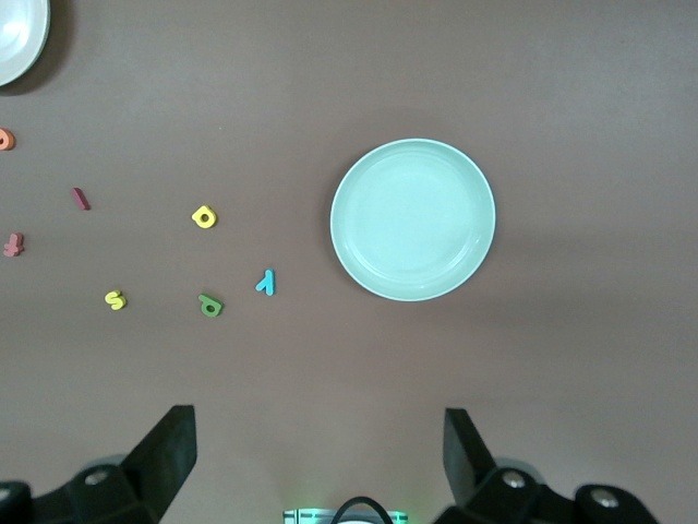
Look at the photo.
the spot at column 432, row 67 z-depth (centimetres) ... 48.3
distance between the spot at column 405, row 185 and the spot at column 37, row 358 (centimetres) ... 57.1
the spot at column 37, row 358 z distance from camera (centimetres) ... 59.9
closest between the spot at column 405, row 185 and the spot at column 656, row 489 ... spot at column 405, row 185
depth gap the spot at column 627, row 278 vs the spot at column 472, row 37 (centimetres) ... 7.7
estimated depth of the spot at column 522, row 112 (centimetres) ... 49.5
